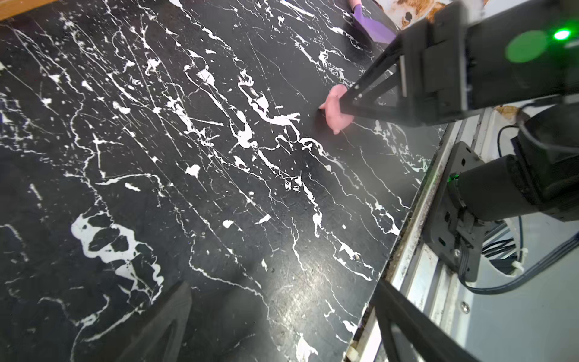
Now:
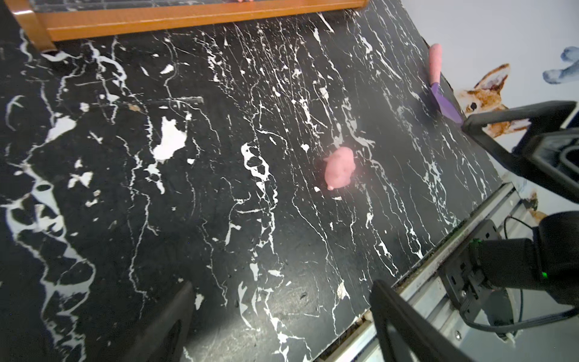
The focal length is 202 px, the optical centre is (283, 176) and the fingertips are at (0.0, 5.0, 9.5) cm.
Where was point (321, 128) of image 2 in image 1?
[213, 130]
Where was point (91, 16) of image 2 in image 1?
out of view
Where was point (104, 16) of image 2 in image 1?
out of view
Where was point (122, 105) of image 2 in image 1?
out of view
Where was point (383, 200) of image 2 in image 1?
[330, 186]
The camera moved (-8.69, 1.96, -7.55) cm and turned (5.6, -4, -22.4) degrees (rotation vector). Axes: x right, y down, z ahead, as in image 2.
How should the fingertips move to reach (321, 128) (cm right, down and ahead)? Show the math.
In image 1: (213, 130)
Lens distortion: small
Corrected for the turn = (213, 130) rotated by (-5.6, 4, 22.4) degrees = (247, 131)
Shift in x = 247 - 321 = -74 px
Pixels from centre = 247 - 283 = -36 px
Depth = (focal length * move right - pixels from centre * move ahead) / shift = (202 * (-8.69) - (-36) * (-7.55)) / (-74) = (-1755.38 - 271.8) / (-74) = -2027.18 / (-74) = 27.4 cm
Right of the camera: about 5.2 cm
Down from the camera: about -6.1 cm
Offset = (right, down, depth) - fingertips = (5.2, -6.1, 27.4) - (0.0, 5.0, 9.5) = (5.2, -11.1, 17.9) cm
If I closed now, would that point be between the fingertips? no
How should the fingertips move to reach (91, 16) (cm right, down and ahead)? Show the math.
In image 1: out of view, so can't triangulate
Depth by eye: about 17.0 cm
Right of the camera: about -16.2 cm
Down from the camera: about -12.7 cm
Offset = (right, down, depth) - fingertips = (-16.2, -12.7, 17.0) - (0.0, 5.0, 9.5) = (-16.2, -17.7, 7.5) cm
If I closed now, would that point be between the fingertips? no
